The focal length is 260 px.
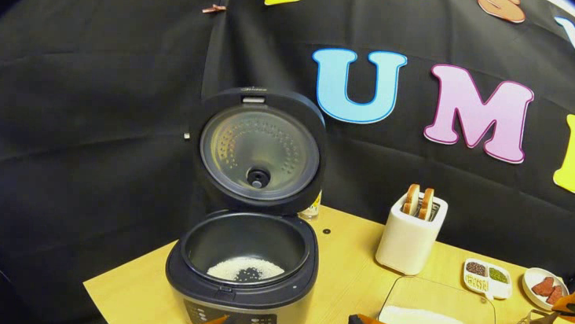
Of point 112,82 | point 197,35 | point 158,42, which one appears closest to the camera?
point 112,82

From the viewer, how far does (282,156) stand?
416mm

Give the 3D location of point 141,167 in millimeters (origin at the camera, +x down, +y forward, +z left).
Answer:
(-1, 857, 567)

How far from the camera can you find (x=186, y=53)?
0.932 meters

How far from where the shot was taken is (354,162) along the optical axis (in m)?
0.840

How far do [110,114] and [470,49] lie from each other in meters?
1.216

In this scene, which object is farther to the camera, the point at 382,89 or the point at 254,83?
the point at 254,83

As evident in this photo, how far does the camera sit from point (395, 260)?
500mm

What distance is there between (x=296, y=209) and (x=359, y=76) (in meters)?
0.594

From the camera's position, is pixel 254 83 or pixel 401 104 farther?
pixel 254 83

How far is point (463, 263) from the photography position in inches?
20.61

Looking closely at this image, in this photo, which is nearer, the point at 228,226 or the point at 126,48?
the point at 228,226

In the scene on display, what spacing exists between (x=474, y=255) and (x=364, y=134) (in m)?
0.576

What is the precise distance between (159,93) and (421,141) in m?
0.967

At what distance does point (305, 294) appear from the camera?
0.905 feet

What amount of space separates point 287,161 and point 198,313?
302mm

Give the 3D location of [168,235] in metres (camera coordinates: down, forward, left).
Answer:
(0.348, 0.979, 0.535)

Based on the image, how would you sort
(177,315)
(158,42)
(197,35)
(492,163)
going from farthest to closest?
1. (197,35)
2. (158,42)
3. (492,163)
4. (177,315)

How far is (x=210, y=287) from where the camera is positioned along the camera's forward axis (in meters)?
0.269

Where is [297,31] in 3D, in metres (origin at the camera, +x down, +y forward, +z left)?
(-0.597, 0.871, -0.032)

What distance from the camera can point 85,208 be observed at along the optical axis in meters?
0.665

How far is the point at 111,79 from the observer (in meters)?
0.697

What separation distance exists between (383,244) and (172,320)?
494 mm
